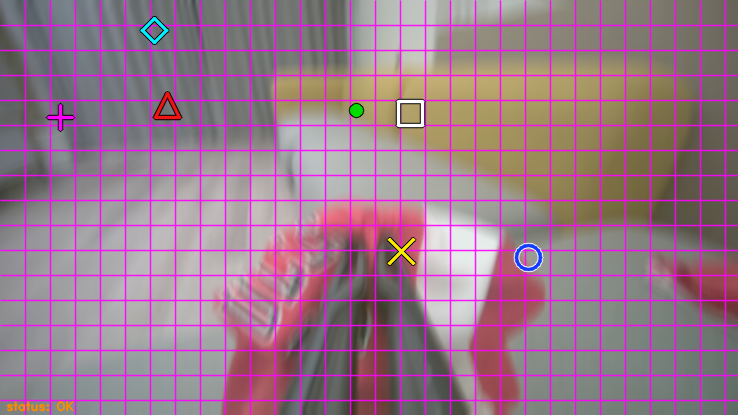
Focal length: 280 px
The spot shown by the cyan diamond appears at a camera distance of 8 feet.
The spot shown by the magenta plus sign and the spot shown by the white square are 11 feet apart.
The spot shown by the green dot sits 7 feet from the camera.
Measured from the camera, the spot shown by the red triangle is 9 feet away.
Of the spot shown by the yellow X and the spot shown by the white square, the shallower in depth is the spot shown by the yellow X.
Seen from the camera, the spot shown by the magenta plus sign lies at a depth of 8 feet.
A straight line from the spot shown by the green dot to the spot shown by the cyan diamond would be 7 feet long.
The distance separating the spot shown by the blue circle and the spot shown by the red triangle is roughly 12 feet.
